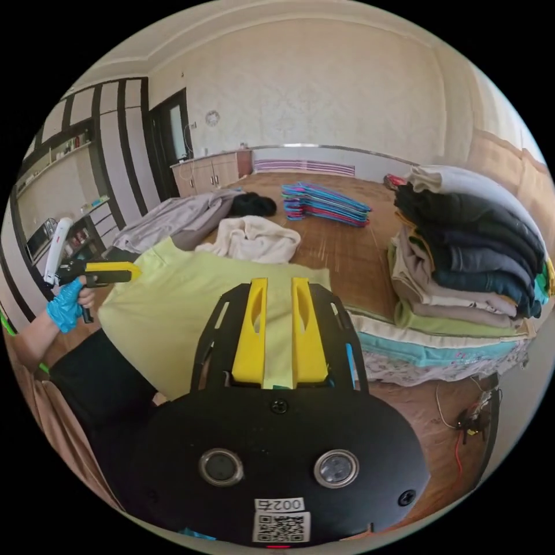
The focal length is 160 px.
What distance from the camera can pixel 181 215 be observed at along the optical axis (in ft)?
2.273

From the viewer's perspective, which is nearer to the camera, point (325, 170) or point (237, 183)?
point (237, 183)

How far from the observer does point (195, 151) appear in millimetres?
1931

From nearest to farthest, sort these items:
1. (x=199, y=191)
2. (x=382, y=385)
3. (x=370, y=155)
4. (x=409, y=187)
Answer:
(x=409, y=187)
(x=382, y=385)
(x=370, y=155)
(x=199, y=191)

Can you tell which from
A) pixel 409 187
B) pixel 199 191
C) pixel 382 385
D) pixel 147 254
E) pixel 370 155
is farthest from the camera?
pixel 199 191

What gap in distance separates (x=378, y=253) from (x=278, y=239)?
32.7 centimetres

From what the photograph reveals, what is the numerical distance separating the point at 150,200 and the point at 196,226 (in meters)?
3.022

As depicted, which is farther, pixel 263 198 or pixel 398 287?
pixel 263 198

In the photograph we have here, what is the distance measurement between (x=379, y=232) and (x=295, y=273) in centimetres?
48.4

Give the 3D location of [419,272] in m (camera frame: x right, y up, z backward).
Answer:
(0.292, 0.016, -0.261)

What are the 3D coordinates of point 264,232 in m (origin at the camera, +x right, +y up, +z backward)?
(-0.046, 0.146, -0.491)

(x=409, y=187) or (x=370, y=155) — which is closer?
(x=409, y=187)

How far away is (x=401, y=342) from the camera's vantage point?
266 millimetres

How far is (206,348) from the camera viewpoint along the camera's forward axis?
2.66 inches

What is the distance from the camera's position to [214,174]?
1.763 m

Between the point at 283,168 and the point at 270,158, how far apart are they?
24.4 centimetres

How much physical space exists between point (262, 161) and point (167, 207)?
166.4cm

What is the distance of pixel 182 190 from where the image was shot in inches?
78.51

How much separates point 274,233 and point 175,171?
247.9 centimetres

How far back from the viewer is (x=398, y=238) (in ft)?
1.324

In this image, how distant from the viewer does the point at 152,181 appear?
7.167 ft

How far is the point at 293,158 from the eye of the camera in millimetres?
1753

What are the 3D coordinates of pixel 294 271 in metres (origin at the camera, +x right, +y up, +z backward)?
(0.034, 0.018, -0.356)
